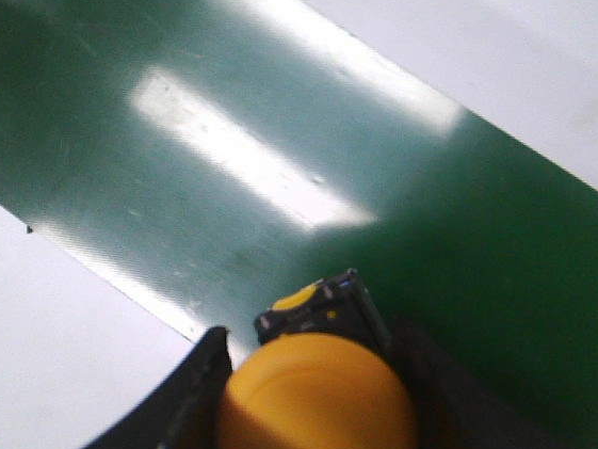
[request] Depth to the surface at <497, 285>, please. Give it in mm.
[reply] 182
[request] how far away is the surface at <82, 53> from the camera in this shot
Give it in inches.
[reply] 8
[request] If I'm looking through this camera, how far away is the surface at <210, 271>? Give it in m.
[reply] 0.19
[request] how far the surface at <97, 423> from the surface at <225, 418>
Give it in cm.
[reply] 24
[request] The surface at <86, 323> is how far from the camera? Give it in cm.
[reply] 29
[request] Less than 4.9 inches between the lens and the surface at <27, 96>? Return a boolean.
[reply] false
